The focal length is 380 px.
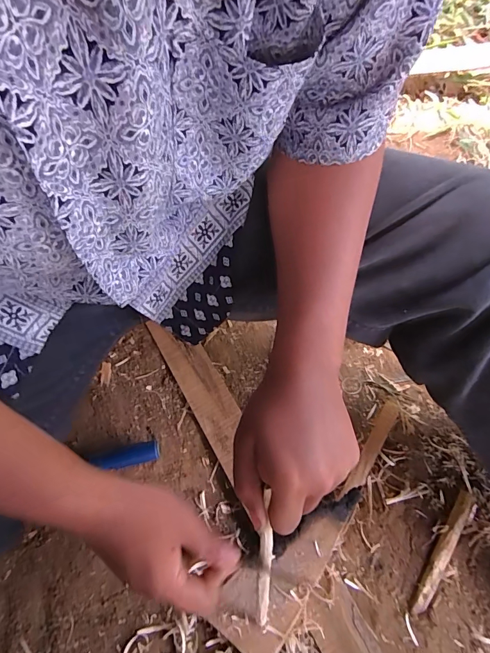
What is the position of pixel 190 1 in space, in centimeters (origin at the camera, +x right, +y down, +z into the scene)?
(-2.6, -15.4, 17.9)

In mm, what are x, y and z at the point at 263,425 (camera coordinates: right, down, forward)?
(14, 74, 281)

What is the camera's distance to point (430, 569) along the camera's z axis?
45.9cm

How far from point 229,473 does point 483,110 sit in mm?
863

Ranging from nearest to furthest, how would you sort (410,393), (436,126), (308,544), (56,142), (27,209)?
(56,142)
(27,209)
(308,544)
(410,393)
(436,126)

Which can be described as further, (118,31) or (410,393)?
(410,393)

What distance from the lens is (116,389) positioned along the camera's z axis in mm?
531

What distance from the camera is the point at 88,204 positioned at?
219 millimetres

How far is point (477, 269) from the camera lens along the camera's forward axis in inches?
13.01

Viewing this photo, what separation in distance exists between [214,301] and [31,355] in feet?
0.54

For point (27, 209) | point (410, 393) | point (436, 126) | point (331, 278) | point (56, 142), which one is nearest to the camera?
point (56, 142)

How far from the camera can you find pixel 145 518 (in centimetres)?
27.2

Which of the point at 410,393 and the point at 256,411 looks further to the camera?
the point at 410,393

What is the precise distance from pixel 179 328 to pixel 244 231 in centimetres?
11.6

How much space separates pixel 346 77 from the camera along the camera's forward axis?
0.25 m

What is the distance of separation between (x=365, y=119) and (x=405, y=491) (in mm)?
453

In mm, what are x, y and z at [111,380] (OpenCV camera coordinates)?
(-189, 76, 536)

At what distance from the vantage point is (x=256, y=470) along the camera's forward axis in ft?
0.91

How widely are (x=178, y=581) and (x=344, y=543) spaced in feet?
0.86

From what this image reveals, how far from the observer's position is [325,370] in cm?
29.8

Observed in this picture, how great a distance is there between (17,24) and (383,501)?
1.831 ft

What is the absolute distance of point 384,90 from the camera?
0.796 ft

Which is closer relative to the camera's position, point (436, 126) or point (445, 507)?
point (445, 507)
